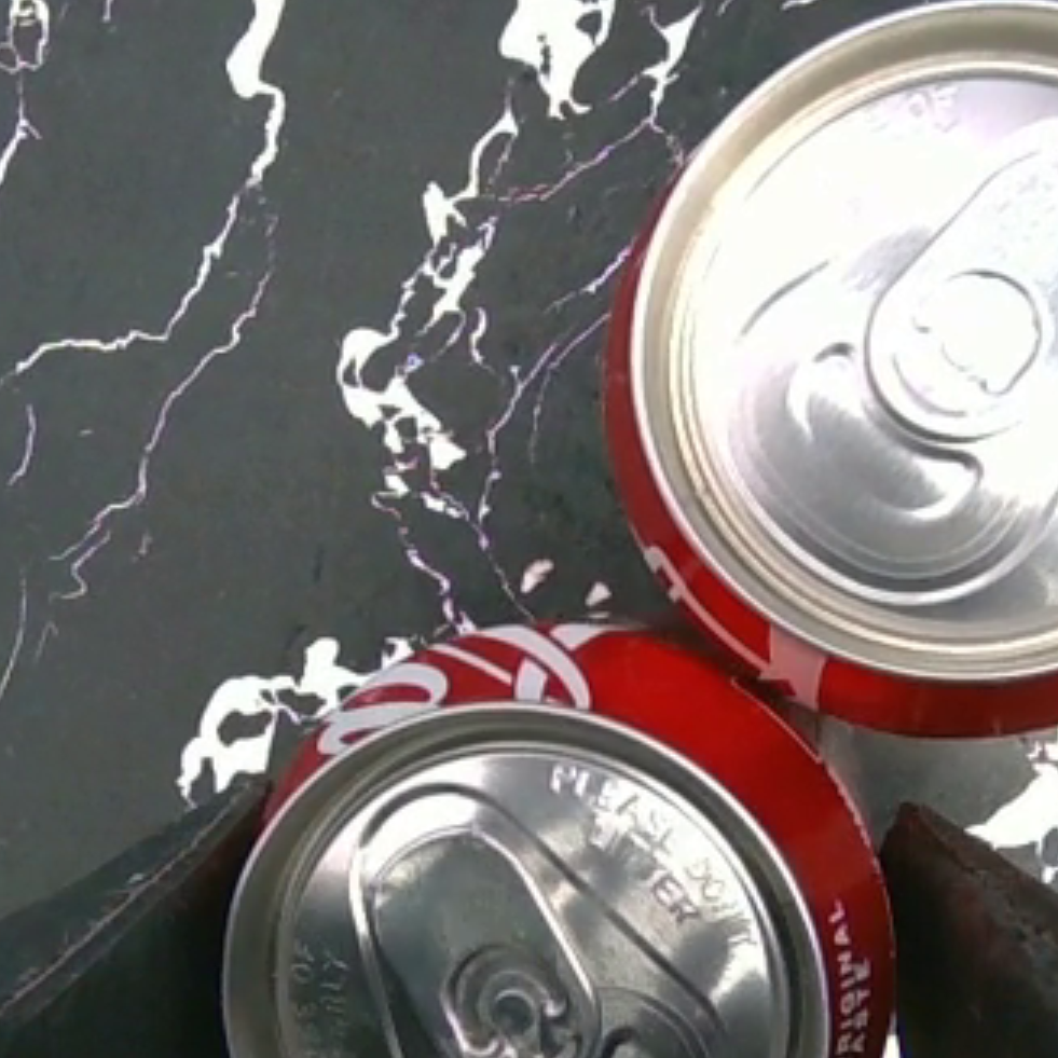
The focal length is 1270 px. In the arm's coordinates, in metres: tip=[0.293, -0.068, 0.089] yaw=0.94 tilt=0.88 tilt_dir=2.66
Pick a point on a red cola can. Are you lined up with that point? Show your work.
Red cola can: at (978, 325)
Going straight down, the gripper lands at: (576, 833)
Offset right in the picture: about 0.042 m
Offset up in the picture: about 0.046 m
Picture right, in the arm's axes = (cos(yaw), sin(yaw)) = (cos(0.94), sin(0.94)) = (0.590, 0.808)
Picture up, in the arm's axes = (-sin(yaw), cos(yaw)) = (-0.808, 0.590)
Move = offset right * picture right + offset up * picture up = 0.042 * (0.590, 0.808) + 0.046 * (-0.808, 0.590) = (-0.012, 0.061) m
New position = tip + move = (0.293, -0.068) + (-0.012, 0.061) = (0.281, -0.007) m
Distance to move = sqrt((-0.012)^2 + 0.061^2) = 0.062 m
Lined up (within 0.02 m)? 0.062 >= 0.02, so no
